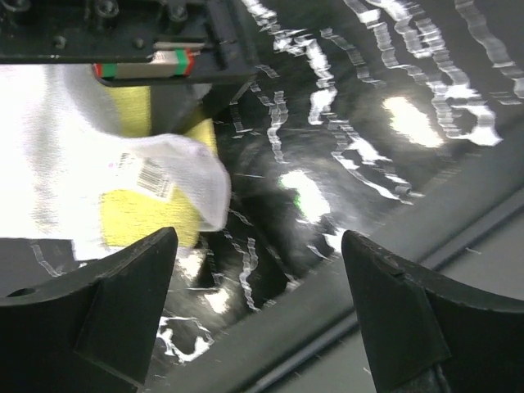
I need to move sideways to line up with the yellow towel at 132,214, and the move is 7.5 cm left.
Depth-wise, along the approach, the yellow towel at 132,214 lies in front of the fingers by 3.1 cm.
